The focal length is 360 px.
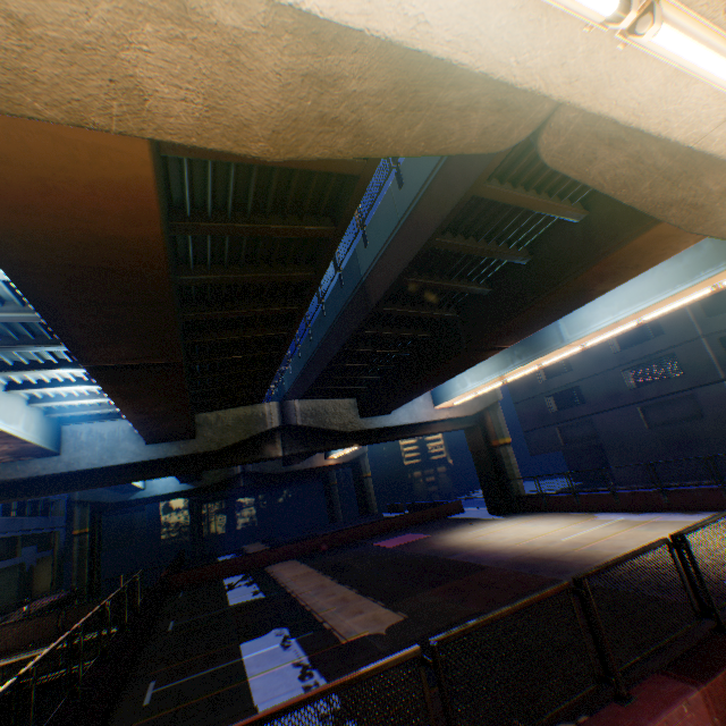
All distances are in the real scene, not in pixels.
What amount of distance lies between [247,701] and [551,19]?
11.4 meters

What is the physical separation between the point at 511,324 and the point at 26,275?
37.5 feet

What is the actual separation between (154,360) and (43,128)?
242 inches

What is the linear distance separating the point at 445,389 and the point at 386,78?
68.9ft

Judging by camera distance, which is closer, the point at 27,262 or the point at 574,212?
the point at 27,262

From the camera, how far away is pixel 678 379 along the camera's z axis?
24.8m

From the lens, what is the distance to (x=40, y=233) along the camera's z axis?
4.62 meters

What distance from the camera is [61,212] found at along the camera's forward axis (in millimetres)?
4398

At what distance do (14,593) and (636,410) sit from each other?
50.6 meters

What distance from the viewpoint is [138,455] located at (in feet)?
56.1

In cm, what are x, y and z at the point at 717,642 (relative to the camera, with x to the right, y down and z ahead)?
(482, 380, 493)

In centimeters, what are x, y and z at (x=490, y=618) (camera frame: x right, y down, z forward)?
(148, 296, 421)

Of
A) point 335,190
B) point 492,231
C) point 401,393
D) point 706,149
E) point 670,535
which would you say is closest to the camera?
point 706,149

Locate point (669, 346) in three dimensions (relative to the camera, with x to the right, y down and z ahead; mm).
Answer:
(21318, -1143, 25219)

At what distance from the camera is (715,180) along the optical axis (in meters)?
5.27

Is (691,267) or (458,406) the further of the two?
(458,406)

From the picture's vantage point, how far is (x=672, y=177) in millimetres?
5258

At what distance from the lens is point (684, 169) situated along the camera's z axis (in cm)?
514

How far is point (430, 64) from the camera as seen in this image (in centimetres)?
312

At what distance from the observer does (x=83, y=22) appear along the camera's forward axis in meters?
2.18

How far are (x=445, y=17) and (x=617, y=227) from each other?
8192 mm

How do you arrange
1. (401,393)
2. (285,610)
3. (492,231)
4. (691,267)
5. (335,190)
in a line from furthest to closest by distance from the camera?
1. (401,393)
2. (285,610)
3. (691,267)
4. (492,231)
5. (335,190)

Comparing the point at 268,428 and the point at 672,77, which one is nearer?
the point at 672,77
